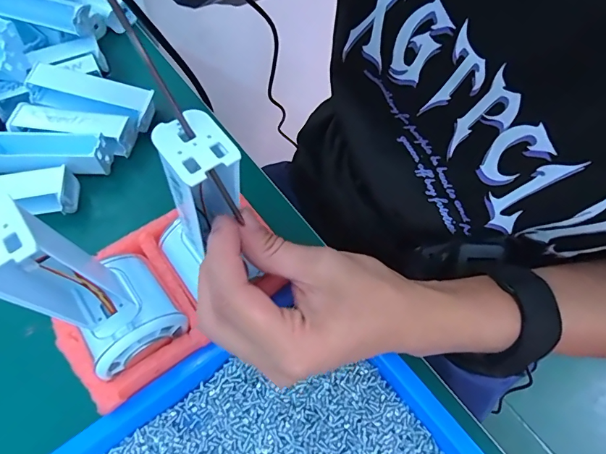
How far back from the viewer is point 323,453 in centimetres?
24.3

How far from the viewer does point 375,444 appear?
0.24 m

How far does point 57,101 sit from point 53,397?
24.7 centimetres

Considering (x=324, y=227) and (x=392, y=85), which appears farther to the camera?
(x=324, y=227)

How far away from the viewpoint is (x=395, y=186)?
1.124 ft

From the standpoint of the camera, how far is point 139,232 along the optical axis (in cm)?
27.8

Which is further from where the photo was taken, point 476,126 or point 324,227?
point 324,227

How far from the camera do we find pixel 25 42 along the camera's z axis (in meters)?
0.39

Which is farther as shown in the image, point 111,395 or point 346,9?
point 346,9

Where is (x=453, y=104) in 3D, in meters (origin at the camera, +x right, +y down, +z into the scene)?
(0.100, -0.081, 0.274)

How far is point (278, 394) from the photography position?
259 millimetres

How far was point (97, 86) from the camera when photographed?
368mm

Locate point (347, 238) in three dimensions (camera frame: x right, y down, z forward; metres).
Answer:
(0.041, 0.010, 0.380)

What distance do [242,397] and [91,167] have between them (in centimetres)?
22.4

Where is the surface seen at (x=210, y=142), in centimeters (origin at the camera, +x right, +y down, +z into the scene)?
(-3.7, -3.4, 16.4)

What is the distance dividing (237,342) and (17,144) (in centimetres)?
29.7

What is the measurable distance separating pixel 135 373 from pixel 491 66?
26.8 cm

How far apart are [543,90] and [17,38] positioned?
0.44m

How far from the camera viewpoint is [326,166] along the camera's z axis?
42.5 cm

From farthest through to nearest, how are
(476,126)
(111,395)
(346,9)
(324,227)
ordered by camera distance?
1. (324,227)
2. (346,9)
3. (476,126)
4. (111,395)

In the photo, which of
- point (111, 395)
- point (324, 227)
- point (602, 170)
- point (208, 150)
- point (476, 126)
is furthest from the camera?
point (324, 227)

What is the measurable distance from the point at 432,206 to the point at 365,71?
0.391 ft

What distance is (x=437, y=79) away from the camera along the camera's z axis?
275 mm
